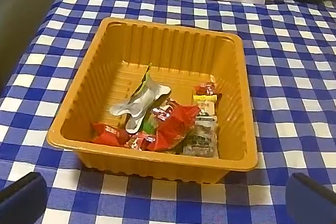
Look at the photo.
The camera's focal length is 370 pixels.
**Measure the width of the orange tray at (150, 34) from the image. I need it in cm. Round it.**
about 22 cm

**Guess how far the orange tray at (150, 34) is from the lens. I need it in cm. Round it.**
about 56 cm

**What's the camera's distance to the snacks at (165, 122) (cm)? Round it.**
about 42 cm

**How far would I have to move to get from the snacks at (165, 122) to the orange tray at (150, 34) in a straight line (cm)? Round it.**
about 19 cm

